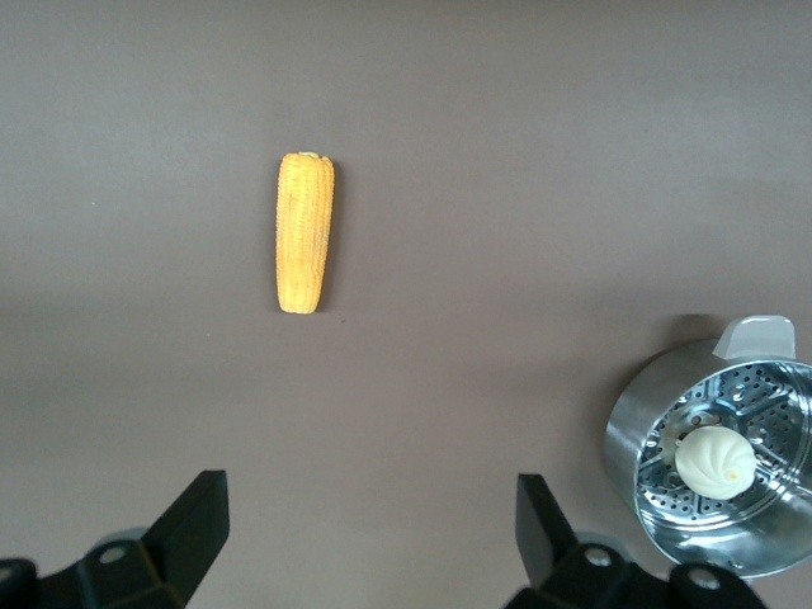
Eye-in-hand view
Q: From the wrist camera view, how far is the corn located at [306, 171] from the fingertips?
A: 0.353 m.
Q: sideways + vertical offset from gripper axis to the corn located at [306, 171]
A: Left: 0.081 m, then up: 0.149 m.
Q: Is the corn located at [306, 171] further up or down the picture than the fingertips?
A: Up.
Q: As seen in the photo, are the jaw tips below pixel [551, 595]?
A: No.
